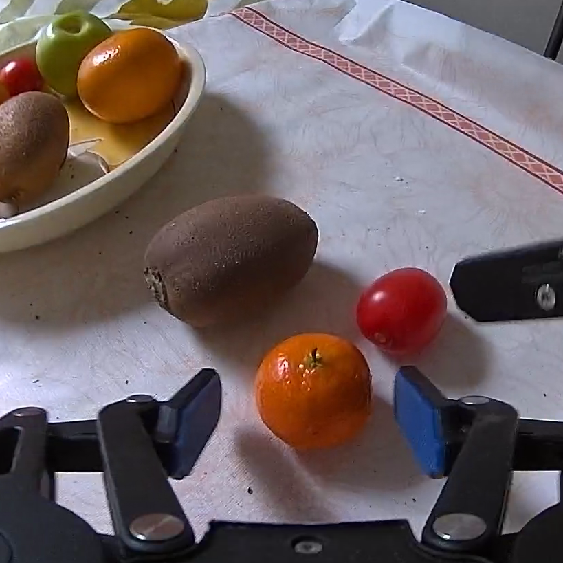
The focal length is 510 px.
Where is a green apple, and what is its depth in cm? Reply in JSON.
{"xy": [77, 32], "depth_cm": 26.9}
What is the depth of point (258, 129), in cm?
27.6
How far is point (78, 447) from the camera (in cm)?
8.8
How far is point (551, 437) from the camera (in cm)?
8.7
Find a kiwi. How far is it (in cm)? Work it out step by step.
Pixel: (218, 262)
Endpoints: (154, 296), (308, 216)
Size in pixels = sqrt((308 - 154)^2 + (296 - 216)^2) = 174 px
Actual size: about 6.4 cm
Distance from the camera = focal length * actual size / size in pixels = 510 * 6.4 / 174 = 18.8 cm
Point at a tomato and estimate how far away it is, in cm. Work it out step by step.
Pixel: (402, 308)
Endpoints: (377, 345), (427, 273)
Size in pixels = sqrt((427 - 377)^2 + (345 - 273)^2) = 88 px
Actual size: about 3.2 cm
Distance from the camera = focal length * actual size / size in pixels = 510 * 3.2 / 88 = 18.5 cm
